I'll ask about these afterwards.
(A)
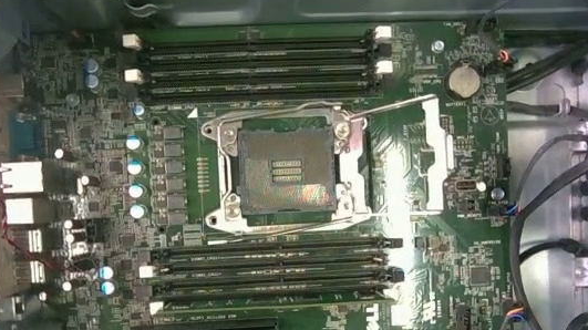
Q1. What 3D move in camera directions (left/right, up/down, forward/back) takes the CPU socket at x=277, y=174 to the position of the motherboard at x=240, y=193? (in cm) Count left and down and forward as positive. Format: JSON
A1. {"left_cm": 2.2, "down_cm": 1.2, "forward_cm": -0.1}

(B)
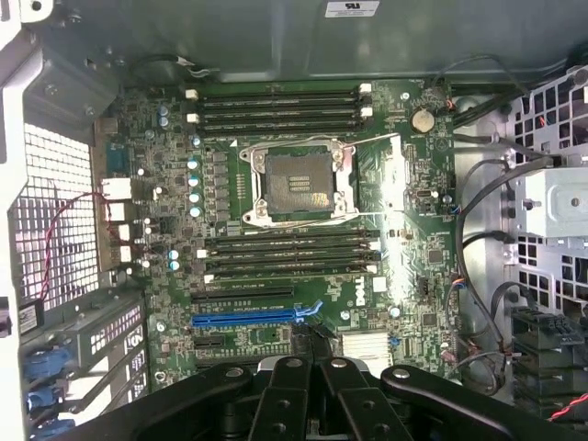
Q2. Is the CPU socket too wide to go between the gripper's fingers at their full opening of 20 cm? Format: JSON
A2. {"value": false}

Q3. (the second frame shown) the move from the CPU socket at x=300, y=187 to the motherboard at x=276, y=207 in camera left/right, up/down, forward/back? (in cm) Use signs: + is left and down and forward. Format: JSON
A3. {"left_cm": 2.1, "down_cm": 1.7, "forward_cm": 0.0}

